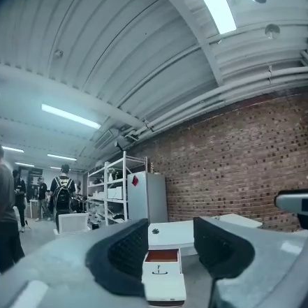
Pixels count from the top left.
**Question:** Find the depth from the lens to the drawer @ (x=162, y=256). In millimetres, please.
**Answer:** 711 millimetres

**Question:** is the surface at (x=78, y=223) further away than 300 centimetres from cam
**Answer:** No

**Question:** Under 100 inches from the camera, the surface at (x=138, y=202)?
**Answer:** Yes

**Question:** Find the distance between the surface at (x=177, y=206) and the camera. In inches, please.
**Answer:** 66.6 inches

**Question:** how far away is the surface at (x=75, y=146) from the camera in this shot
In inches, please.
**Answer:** 137.4 inches

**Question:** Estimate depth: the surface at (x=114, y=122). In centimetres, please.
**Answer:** 250.8 centimetres

